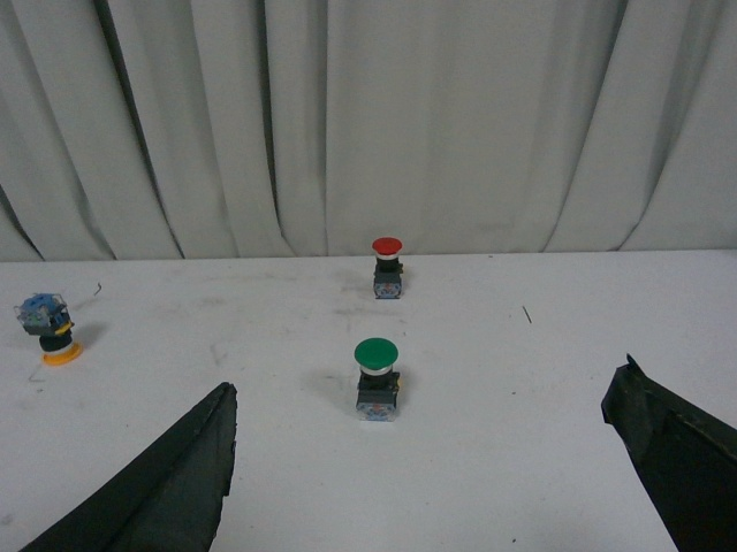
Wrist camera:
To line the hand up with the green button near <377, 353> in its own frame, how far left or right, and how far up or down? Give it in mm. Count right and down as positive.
(-2, 193)

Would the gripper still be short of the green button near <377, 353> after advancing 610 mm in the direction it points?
no

